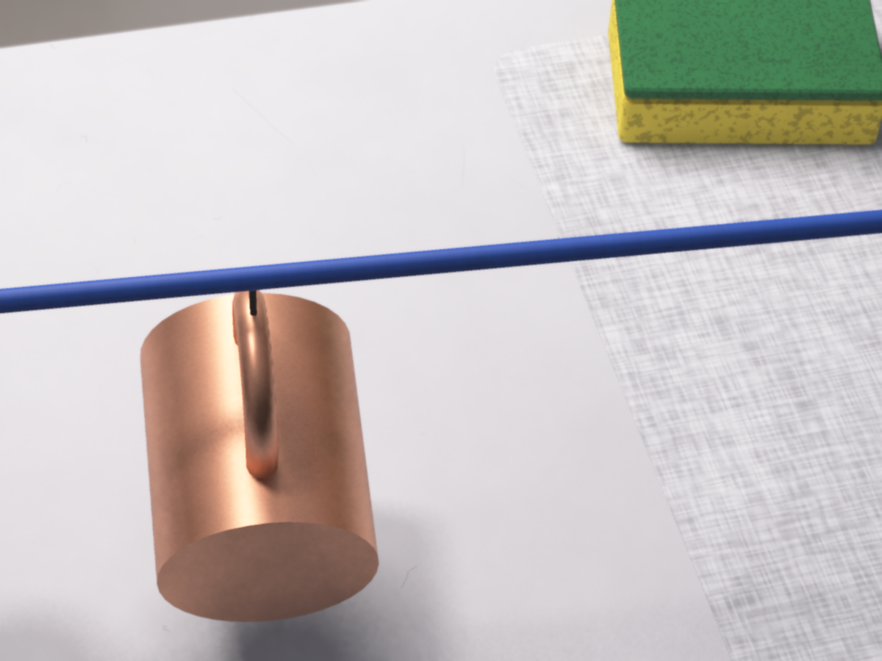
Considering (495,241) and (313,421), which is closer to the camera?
(313,421)

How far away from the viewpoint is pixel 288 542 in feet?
2.48

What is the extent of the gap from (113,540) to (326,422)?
0.13 m

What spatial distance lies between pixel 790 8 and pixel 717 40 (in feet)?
0.12

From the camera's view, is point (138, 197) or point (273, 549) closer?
point (273, 549)

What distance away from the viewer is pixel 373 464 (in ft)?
2.93

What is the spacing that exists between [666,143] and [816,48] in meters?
0.07

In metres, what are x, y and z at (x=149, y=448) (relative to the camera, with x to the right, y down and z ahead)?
(-0.092, 0.037, 0.785)

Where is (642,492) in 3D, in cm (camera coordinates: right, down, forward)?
(7.2, 5.8, 88.8)

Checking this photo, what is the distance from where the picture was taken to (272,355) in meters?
0.78

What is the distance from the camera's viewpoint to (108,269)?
948 millimetres

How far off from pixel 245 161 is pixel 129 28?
4.618 feet

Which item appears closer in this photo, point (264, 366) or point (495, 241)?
point (264, 366)

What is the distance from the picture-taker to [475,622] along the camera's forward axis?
2.787 feet

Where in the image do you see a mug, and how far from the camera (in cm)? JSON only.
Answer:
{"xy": [256, 460], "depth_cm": 74.2}

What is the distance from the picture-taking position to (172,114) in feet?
3.29

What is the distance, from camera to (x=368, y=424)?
2.966ft

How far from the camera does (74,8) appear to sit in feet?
7.79
